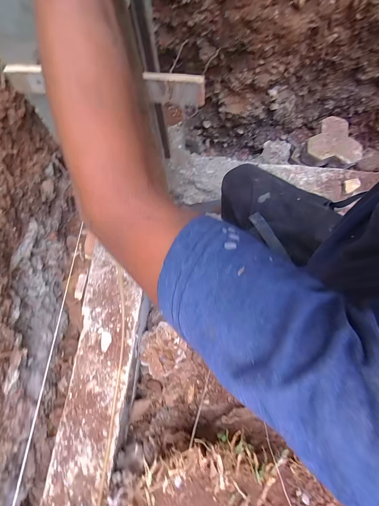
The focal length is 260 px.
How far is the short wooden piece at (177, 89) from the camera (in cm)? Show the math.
Opposite edges: (147, 88), (205, 92)
Physical size ~ 9.1 cm
Size in the image = sqrt((205 - 147)**2 + (92 - 88)**2) = 58 px
Distance from the camera = focal length * physical size / size in the image = 260 * 9.1 / 58 = 40.8 cm
